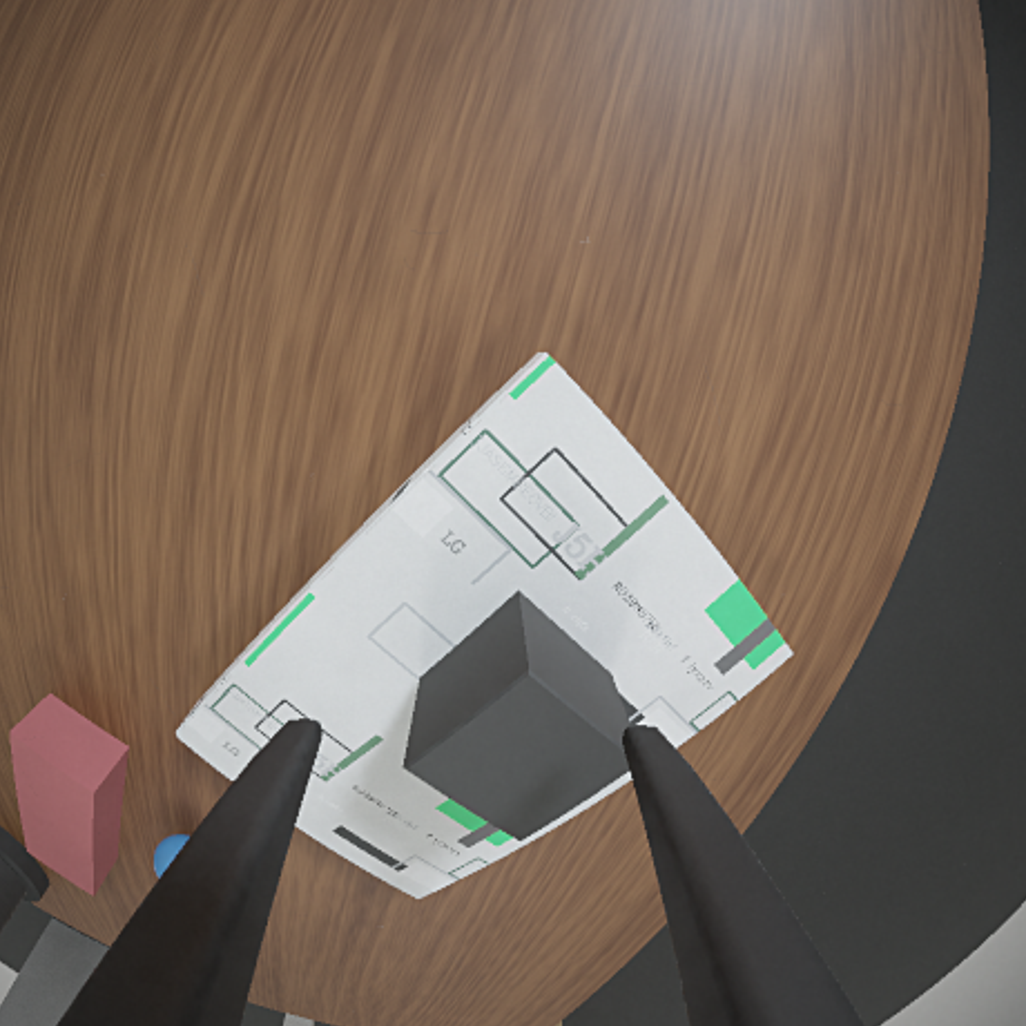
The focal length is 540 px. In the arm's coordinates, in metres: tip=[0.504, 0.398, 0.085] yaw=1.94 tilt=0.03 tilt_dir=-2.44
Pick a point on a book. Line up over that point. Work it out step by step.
Book: at (442, 576)
Spot straight below the gripper: (476, 608)
Offset right in the picture ≈ -0.009 m
Offset up in the picture ≈ 0.010 m
Picture right, in the arm's axes = (cos(yaw), sin(yaw)) = (cos(1.94), sin(1.94)) = (-0.361, 0.933)
Picture up, in the arm's axes = (-sin(yaw), cos(yaw)) = (-0.933, -0.361)
Move = offset right × picture right + offset up × picture up = -0.009 × (-0.361, 0.933) + 0.010 × (-0.933, -0.361) = (-0.006, -0.012) m
New position = tip + move = (0.504, 0.398) + (-0.006, -0.012) = (0.498, 0.386) m
Length of the move = √((-0.006)² + (-0.012)²) = 0.013 m
Lined up before the move (within 0.02 m)? 0.013 < 0.02, so yes
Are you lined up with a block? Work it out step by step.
Block: at (518, 723)
Spot straight below the gripper: (476, 608)
Offset right in the picture ≈ 0.010 m
Offset up in the picture ≈ -0.007 m
Picture right, in the arm's axes = (cos(yaw), sin(yaw)) = (cos(1.94), sin(1.94)) = (-0.361, 0.933)
Picture up, in the arm's axes = (-sin(yaw), cos(yaw)) = (-0.933, -0.361)
Move = offset right × picture right + offset up × picture up = 0.010 × (-0.361, 0.933) + (-0.007) × (-0.933, -0.361) = (0.003, 0.012) m
New position = tip + move = (0.504, 0.398) + (0.003, 0.012) = (0.507, 0.410) m
Length of the move = √(0.003² + 0.012²) = 0.012 m
Lined up (within 0.02 m)? 0.012 < 0.02, so yes
